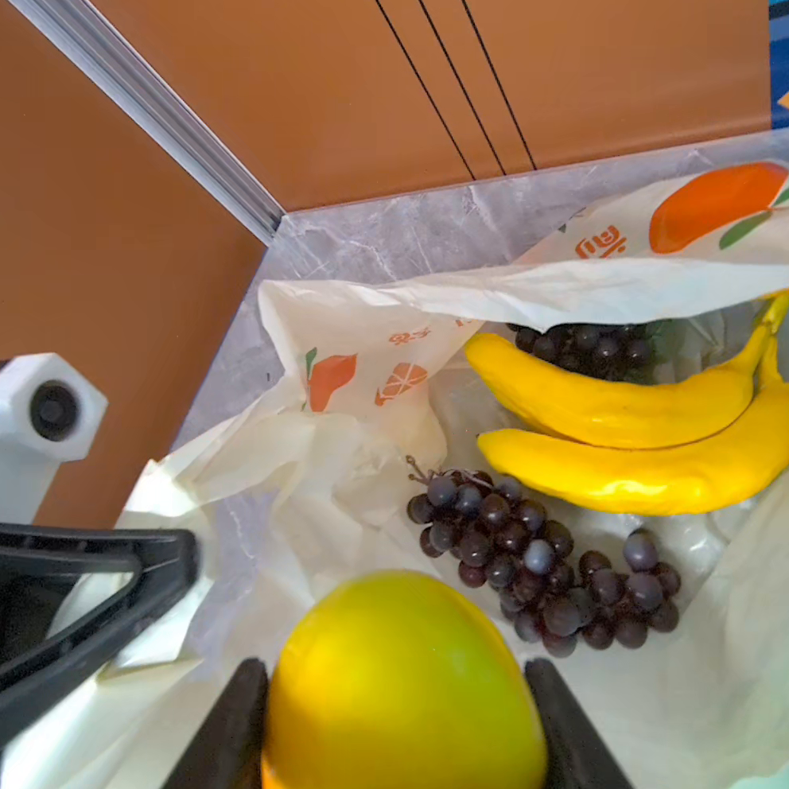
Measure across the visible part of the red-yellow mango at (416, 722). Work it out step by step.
Real size ≈ 3.9 cm
Endpoints: (266, 722), (541, 722)
Apparent size = 541 - 266 = 275 px
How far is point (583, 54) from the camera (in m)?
0.43
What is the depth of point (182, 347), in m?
0.71
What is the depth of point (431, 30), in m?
0.46
